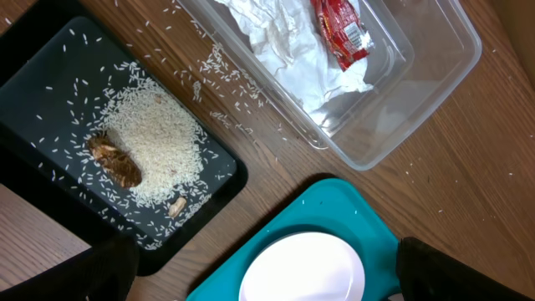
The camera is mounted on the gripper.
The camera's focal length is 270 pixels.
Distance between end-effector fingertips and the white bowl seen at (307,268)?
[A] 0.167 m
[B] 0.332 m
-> B
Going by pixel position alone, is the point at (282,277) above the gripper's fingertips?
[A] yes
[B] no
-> B
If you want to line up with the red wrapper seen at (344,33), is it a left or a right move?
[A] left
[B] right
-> B
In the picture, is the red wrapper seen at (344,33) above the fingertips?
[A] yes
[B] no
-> A
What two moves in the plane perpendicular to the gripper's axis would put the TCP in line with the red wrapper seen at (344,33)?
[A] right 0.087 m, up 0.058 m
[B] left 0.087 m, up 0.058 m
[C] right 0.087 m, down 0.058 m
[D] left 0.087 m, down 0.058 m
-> A
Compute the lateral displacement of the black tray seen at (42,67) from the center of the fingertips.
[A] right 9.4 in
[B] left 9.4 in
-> B
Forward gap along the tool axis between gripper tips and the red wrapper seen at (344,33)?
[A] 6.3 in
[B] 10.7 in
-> B
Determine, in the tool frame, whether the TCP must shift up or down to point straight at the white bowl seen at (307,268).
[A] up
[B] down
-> B
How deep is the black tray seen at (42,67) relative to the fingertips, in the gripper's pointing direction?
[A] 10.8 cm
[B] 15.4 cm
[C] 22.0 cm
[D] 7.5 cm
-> C
